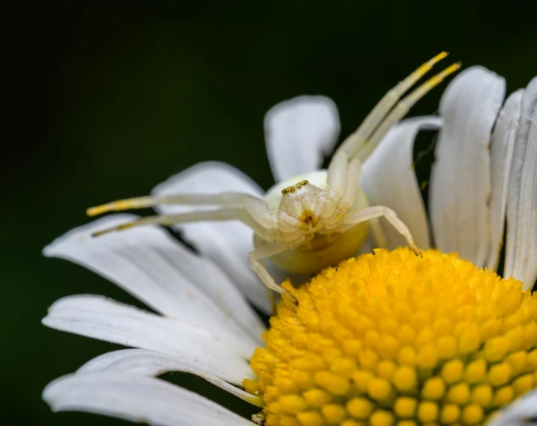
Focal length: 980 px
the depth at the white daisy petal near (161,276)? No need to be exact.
Approx. 2 inches

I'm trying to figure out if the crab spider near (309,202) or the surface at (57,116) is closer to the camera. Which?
The crab spider near (309,202)

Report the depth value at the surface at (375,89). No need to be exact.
Approx. 2 inches

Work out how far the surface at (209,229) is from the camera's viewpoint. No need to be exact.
Approx. 2 inches

